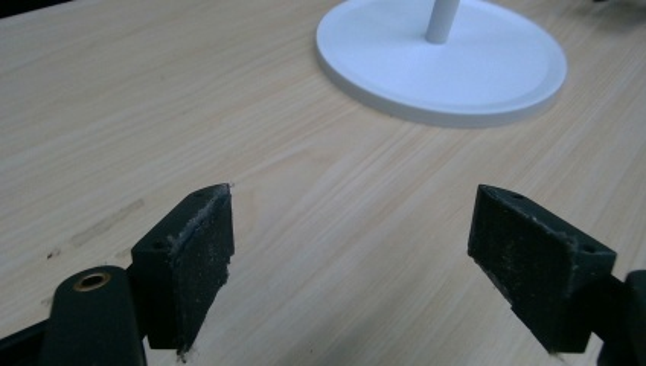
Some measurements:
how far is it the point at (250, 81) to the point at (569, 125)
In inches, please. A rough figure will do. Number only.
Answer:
9
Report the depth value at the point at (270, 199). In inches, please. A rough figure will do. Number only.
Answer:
7
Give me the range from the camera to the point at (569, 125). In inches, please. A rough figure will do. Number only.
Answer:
9
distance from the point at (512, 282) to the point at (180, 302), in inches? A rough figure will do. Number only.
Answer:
3
